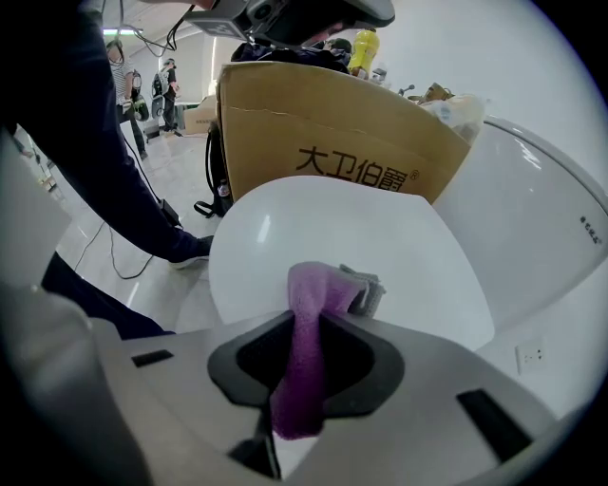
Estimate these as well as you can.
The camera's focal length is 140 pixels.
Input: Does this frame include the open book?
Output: no
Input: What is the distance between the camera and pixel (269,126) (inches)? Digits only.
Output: 11.9
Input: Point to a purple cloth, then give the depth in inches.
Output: (309,318), 3.9in
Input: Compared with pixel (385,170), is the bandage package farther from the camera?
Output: not in this picture
